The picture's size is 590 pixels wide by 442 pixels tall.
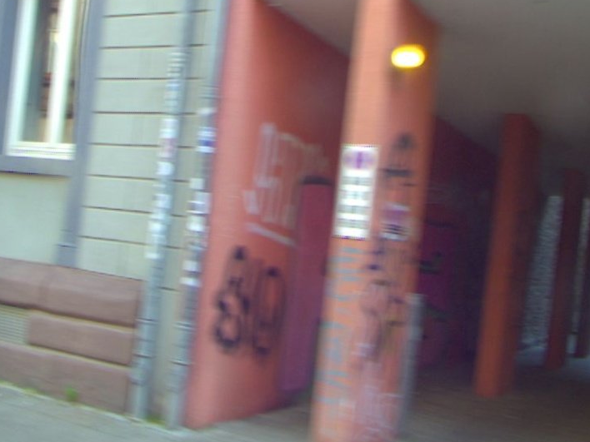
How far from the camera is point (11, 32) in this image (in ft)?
23.6

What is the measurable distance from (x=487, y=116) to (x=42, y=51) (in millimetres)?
4915

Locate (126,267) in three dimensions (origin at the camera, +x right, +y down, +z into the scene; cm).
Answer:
(-132, 35, 628)

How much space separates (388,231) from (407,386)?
148cm

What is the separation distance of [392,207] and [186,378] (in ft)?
6.11

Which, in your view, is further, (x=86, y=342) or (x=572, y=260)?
(x=572, y=260)

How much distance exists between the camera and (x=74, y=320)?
6408mm

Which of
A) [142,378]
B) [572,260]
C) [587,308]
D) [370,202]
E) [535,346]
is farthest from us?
[535,346]

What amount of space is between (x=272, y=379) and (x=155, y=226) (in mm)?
1640

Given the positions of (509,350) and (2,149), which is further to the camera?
(509,350)

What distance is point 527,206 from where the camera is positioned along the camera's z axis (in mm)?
9696

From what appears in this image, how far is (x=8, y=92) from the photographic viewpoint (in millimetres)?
7255

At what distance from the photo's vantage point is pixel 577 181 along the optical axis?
1299 cm

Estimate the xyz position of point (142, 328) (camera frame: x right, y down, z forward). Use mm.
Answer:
(-1138, 772, 6016)

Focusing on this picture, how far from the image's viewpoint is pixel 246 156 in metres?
6.10

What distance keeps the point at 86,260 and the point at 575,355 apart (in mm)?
11744

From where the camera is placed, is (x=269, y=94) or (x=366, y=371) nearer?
(x=366, y=371)

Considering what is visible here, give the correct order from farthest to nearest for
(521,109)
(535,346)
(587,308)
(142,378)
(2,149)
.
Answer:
1. (535,346)
2. (587,308)
3. (521,109)
4. (2,149)
5. (142,378)

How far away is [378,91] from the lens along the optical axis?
5483mm

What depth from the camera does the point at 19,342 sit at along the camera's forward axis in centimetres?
666

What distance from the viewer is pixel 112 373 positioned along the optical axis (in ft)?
20.0

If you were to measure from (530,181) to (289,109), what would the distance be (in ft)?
13.6

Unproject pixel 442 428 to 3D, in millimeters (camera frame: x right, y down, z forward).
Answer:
(1255, 1722, 7114)
